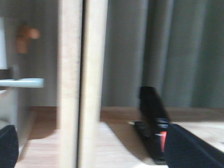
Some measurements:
What's the left-right separation from the fingertips to the stapler at (x=153, y=121)? Tell me briefly.
Just about 104 millimetres to the right.
what's the forward distance to the stapler at (x=153, y=121) from the fingertips along the gripper's pointing direction
Tell me briefly.
About 184 millimetres.
